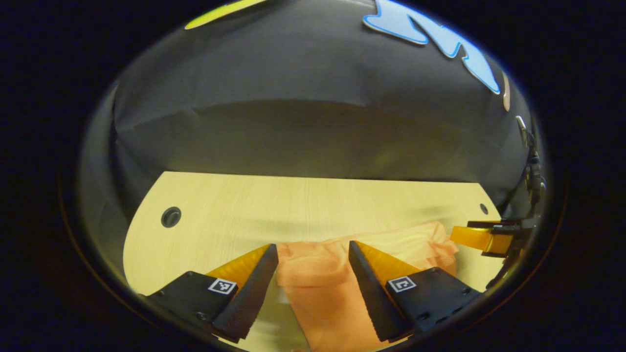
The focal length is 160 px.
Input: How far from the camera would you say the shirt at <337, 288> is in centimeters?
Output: 17.4
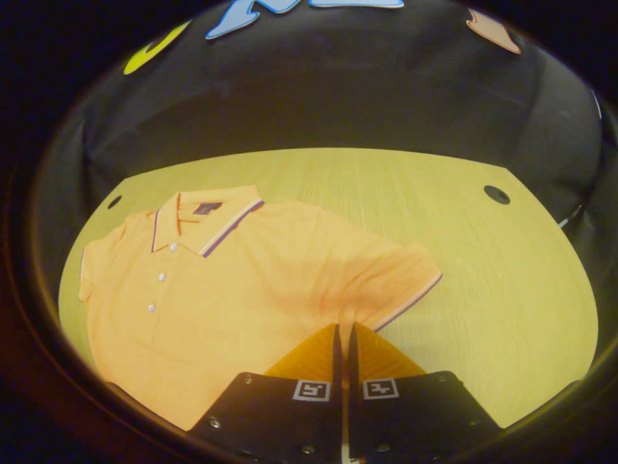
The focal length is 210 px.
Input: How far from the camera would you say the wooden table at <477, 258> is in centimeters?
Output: 14.9
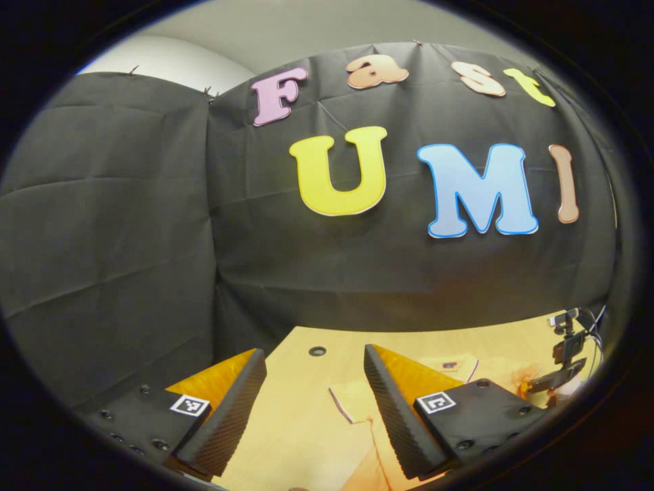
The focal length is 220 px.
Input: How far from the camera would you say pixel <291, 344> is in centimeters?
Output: 72.9
